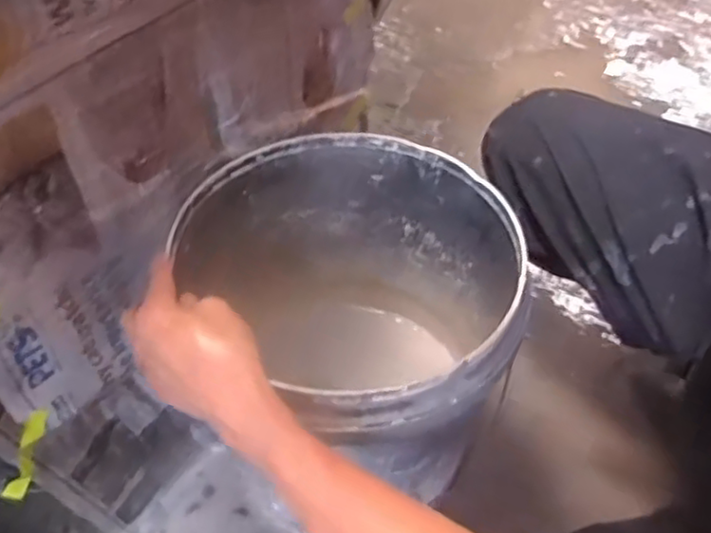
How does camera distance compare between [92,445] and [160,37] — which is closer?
[160,37]

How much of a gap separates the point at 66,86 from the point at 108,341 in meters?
0.234

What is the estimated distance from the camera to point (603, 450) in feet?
2.740

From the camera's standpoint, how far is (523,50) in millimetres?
1477

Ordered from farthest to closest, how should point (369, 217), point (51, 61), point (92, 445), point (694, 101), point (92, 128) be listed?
point (694, 101)
point (369, 217)
point (92, 445)
point (92, 128)
point (51, 61)

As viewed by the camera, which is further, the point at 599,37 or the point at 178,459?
the point at 599,37

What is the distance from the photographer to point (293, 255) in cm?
78.1

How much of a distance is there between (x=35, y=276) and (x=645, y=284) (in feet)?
1.775

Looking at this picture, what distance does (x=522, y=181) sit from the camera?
689 mm

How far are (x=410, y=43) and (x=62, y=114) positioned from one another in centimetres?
110.7

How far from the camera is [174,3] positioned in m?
0.508

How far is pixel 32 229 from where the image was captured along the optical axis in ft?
1.535

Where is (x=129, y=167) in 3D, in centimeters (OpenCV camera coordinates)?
(-18.6, -8.2, 53.0)

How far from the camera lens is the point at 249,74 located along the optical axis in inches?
24.90

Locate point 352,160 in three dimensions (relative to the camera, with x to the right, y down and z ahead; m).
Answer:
(-0.004, -0.107, 0.674)

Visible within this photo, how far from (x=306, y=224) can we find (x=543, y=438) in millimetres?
404

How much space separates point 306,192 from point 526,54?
36.24 inches

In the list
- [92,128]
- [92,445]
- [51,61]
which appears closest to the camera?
[51,61]

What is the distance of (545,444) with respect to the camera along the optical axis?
840 mm

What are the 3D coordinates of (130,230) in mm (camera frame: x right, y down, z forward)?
(-194, -31, 554)

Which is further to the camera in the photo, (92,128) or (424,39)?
(424,39)

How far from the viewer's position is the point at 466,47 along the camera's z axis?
147.7 centimetres

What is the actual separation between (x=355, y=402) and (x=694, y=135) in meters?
0.442
